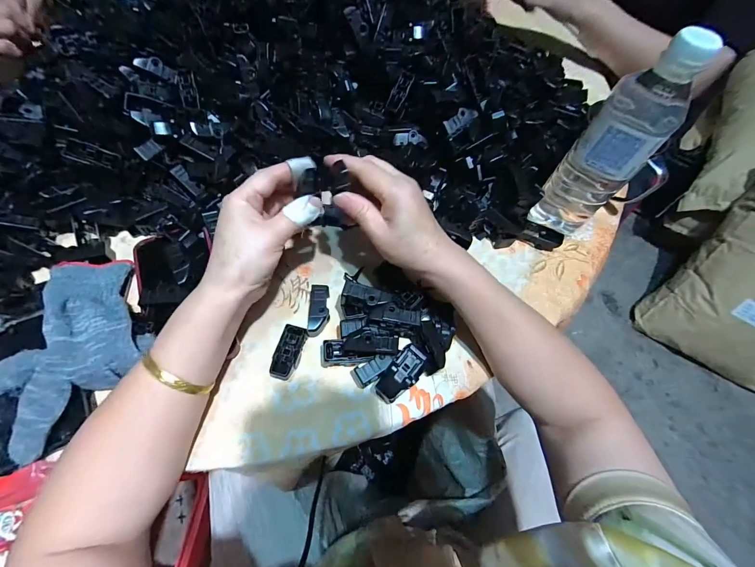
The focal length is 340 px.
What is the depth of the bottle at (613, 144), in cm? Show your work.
Endpoints: (714, 31), (542, 225)
Real size: about 25.4 cm
Apparent size = sqrt((714 - 542)^2 + (225 - 31)^2) = 259 px
Depth = focal length * real size / apparent size = 340 * 25.4 / 259 = 33.3 cm
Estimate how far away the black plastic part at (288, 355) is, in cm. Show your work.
Endpoints: (297, 326), (278, 379)
Real size: about 5.3 cm
Apparent size = sqrt((297 - 278)^2 + (379 - 326)^2) = 56 px
Depth = focal length * real size / apparent size = 340 * 5.3 / 56 = 32.2 cm
